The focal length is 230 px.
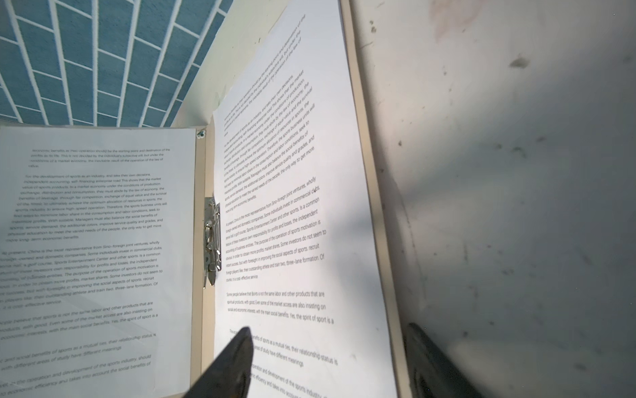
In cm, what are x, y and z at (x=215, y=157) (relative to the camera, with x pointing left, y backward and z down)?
(12.4, -28.2, -4.6)

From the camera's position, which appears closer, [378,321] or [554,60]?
[554,60]

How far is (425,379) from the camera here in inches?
2.81

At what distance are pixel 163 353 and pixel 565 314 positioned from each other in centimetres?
29.4

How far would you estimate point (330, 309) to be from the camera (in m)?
0.123

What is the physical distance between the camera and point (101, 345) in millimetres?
214

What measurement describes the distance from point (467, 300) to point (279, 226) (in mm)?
121

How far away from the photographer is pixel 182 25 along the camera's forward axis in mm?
368

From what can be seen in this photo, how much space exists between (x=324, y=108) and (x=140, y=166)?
0.230m

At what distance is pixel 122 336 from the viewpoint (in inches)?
8.61

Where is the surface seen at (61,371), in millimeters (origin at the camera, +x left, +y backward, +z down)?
(229, -205, 143)

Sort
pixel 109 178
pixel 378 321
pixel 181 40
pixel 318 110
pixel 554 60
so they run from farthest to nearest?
pixel 181 40 → pixel 109 178 → pixel 318 110 → pixel 378 321 → pixel 554 60

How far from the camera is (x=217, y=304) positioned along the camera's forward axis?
22.7cm

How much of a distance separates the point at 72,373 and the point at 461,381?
0.314 meters

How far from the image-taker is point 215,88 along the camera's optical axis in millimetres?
329

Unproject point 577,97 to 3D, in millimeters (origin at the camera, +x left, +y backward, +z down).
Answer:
(-77, -66, -28)

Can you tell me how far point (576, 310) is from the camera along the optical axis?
0.199ft

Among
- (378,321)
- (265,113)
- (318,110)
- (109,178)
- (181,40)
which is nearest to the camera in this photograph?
(378,321)

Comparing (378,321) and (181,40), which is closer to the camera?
(378,321)

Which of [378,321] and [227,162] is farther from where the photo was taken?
[227,162]

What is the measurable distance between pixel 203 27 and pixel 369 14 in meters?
0.358

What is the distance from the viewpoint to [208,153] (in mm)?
300
